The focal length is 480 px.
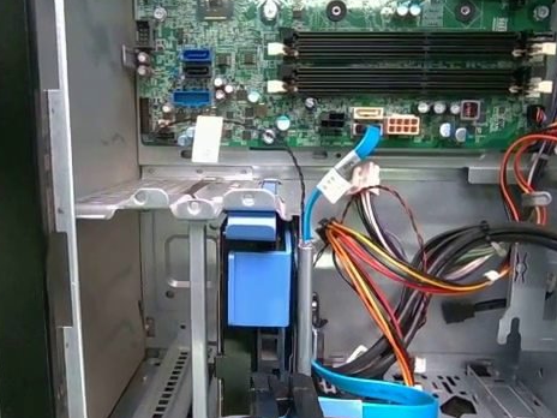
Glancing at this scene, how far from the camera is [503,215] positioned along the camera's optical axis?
315 mm

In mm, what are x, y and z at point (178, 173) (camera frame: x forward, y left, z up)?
(310, 66, 23)

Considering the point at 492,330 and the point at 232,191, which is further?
the point at 492,330

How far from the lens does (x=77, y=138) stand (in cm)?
21.4

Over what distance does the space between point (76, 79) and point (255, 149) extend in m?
0.121

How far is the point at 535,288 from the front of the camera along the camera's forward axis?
267 mm

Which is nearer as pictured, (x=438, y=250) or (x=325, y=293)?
(x=438, y=250)

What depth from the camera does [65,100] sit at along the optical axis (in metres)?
0.145

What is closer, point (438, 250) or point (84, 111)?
point (84, 111)

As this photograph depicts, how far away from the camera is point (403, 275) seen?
246 mm

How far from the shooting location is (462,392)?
30.7 cm

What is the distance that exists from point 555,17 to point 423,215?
0.143 metres

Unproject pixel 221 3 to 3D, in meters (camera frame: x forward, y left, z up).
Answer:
(0.284, 0.034, 0.124)

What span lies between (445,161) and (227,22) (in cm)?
16.2

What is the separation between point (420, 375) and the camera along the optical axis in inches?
12.77

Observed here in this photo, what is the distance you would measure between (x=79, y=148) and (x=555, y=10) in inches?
11.35

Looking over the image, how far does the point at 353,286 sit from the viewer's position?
25.4 centimetres
